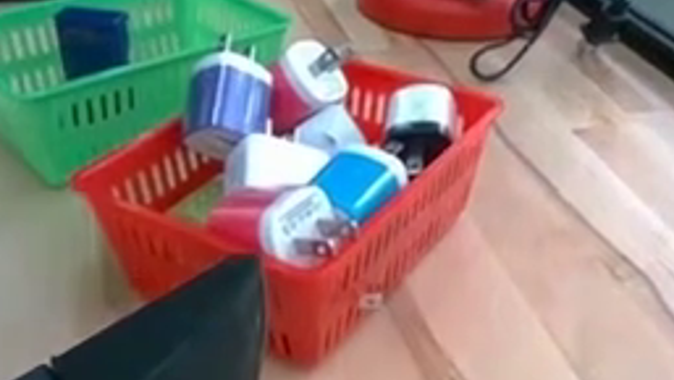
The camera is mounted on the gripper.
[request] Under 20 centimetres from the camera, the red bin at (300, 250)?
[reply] No.
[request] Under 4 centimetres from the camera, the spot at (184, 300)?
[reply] No.
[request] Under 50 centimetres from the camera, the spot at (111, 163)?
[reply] Yes.
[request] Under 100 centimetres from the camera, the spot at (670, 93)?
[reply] Yes.
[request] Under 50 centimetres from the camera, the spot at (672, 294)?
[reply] Yes.
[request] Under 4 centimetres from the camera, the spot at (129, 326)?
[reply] No.
